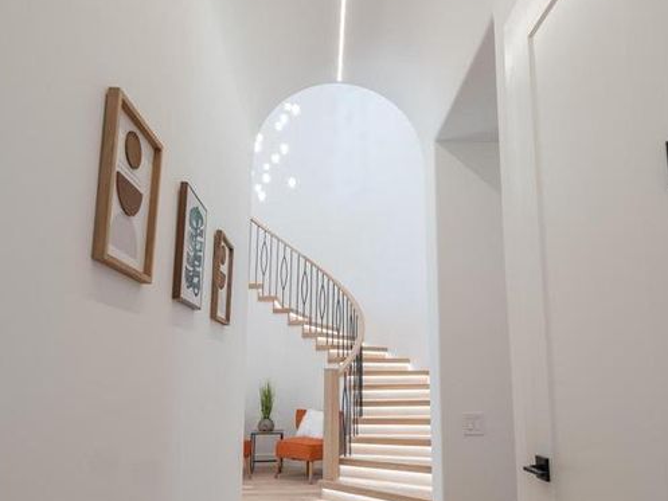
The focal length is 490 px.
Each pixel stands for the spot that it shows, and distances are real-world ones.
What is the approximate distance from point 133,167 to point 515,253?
1322 mm

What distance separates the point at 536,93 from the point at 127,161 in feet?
4.32

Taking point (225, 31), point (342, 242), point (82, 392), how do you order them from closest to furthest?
point (82, 392), point (225, 31), point (342, 242)

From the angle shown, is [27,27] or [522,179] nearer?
[27,27]

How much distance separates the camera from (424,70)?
9.99ft

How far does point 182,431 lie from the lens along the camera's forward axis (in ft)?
5.69

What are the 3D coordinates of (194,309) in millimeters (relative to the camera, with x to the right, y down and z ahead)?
(-533, 237, 1929)

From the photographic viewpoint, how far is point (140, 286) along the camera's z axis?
4.67ft

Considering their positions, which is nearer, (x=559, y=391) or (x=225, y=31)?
(x=559, y=391)

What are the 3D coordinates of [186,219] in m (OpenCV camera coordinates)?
(-0.51, -0.10, 1.77)

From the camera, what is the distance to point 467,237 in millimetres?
3144

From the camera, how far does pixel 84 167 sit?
1120mm

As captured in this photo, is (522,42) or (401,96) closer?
(522,42)

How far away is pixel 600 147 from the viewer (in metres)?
1.32

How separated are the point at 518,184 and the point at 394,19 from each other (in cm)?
143

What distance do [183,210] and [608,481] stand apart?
1.53 meters

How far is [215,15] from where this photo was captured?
238cm

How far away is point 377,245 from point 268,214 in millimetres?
1865

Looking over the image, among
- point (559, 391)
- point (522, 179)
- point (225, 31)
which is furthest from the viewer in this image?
point (225, 31)

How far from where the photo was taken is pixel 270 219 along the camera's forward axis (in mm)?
8281

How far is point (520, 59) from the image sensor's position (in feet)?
6.01

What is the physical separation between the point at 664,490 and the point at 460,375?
6.45 feet

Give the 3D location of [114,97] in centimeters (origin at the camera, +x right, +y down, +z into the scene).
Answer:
(-51, -35, 124)
